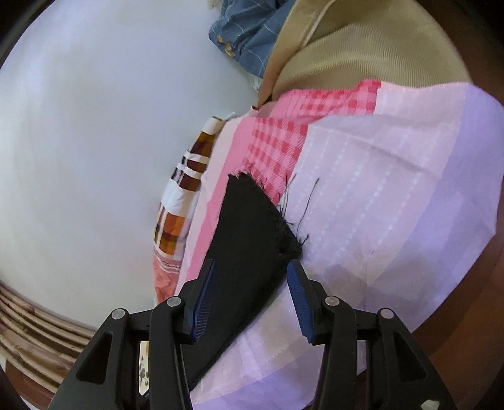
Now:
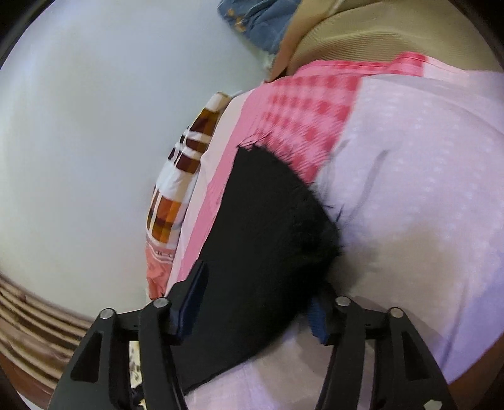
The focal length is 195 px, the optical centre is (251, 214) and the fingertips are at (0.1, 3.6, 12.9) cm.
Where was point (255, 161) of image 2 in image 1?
[242, 187]
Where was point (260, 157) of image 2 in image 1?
[245, 184]
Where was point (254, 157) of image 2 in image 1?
[241, 183]
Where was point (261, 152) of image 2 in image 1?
[247, 179]
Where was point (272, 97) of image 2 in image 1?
[255, 132]
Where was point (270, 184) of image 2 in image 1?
[252, 205]
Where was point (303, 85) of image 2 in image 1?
[273, 126]
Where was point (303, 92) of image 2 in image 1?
[274, 132]
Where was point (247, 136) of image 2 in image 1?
[237, 165]
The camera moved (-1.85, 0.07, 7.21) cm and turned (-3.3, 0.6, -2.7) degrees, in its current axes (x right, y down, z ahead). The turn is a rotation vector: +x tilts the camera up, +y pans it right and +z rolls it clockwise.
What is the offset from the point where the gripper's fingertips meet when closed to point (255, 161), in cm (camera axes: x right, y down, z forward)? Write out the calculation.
In image 1: (242, 187)
Lens distortion: small
Without the rotation = (242, 187) rotated by (3.3, -0.6, 2.7) degrees = (241, 175)
Disparity in x = 241 − 255 = -14 px
Pixels from centre = 241 − 251 = -10 px
Depth = (focal length × move right − pixels from centre × move ahead) ÷ disparity = (195 × (-1.85) − (-10) × 7.21) ÷ (-14) = (-360.75 − (-72.1)) ÷ (-14) = -288.65 ÷ (-14) = 20.6 cm
Right of the camera ≈ 0.4 cm
Down from the camera ≈ -5.8 cm
From the fingertips = (right, down, depth) − fingertips = (0.4, -5.8, 20.6) − (0.1, 3.6, 12.9) = (0.3, -9.4, 7.7) cm
Between the fingers? no
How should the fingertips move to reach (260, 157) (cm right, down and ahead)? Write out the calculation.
In image 1: (245, 184)
Lens distortion: small
Without the rotation = (245, 184) rotated by (3.3, -0.6, 2.7) degrees = (245, 172)
Disparity in x = 245 − 260 = -15 px
Pixels from centre = 245 − 251 = -6 px
Depth = (focal length × move right − pixels from centre × move ahead) ÷ disparity = (195 × (-1.85) − (-6) × 7.21) ÷ (-15) = (-360.75 − (-43.26)) ÷ (-15) = -317.49 ÷ (-15) = 21.2 cm
Right of the camera ≈ 1.0 cm
Down from the camera ≈ -6.5 cm
From the fingertips = (right, down, depth) − fingertips = (1.0, -6.5, 21.2) − (0.1, 3.6, 12.9) = (0.9, -10.1, 8.3) cm
Between the fingers? no
